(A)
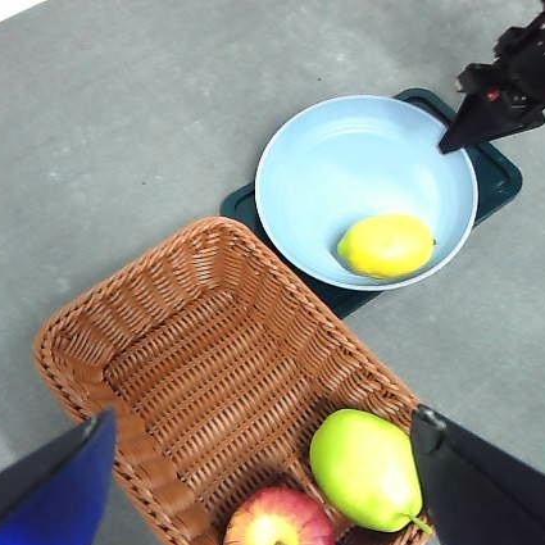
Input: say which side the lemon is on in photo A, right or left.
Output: right
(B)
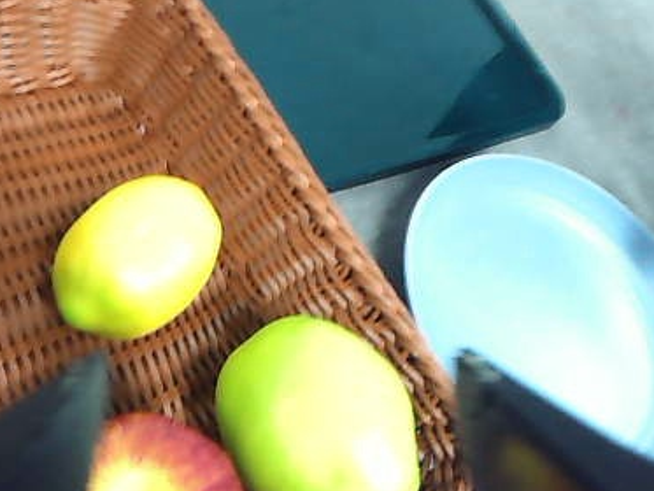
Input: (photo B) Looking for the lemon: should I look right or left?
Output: left
